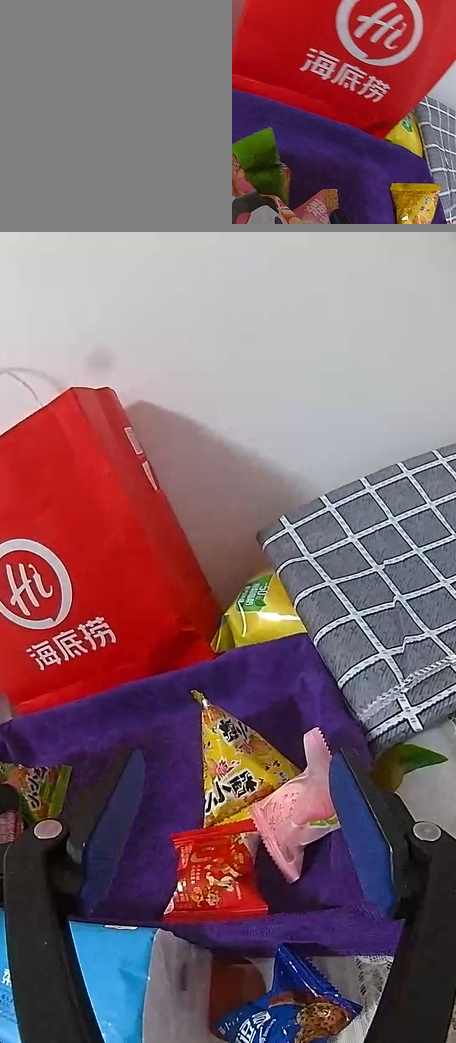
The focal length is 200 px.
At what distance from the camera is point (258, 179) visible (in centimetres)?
10.9

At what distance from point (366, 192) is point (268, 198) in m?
0.170

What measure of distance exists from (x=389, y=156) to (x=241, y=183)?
9.04 inches

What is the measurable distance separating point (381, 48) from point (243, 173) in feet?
0.539

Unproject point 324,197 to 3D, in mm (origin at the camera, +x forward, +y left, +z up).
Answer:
(107, 10, -48)

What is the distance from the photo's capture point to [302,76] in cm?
19.5

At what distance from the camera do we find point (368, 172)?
0.836 feet

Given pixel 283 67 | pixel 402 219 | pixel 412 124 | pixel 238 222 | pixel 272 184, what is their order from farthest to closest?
pixel 412 124 → pixel 402 219 → pixel 283 67 → pixel 272 184 → pixel 238 222

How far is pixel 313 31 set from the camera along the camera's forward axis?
167mm

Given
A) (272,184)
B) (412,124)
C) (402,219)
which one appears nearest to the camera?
(272,184)

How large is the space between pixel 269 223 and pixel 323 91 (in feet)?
0.518

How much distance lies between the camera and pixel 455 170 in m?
0.383

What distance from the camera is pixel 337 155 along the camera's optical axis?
0.238 m

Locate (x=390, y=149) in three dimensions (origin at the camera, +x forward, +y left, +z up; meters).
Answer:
(0.276, -0.066, -0.048)

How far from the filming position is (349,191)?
0.214m

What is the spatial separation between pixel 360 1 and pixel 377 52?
0.174 feet

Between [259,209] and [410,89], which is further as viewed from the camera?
[410,89]

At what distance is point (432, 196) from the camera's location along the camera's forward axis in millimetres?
209

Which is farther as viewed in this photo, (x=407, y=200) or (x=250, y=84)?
(x=407, y=200)

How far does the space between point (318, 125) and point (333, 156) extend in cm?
4.2

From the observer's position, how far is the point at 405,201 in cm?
22.5

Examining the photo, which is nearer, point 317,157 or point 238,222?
point 238,222

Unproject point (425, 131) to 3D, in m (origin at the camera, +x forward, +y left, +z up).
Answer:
(0.331, -0.141, -0.025)
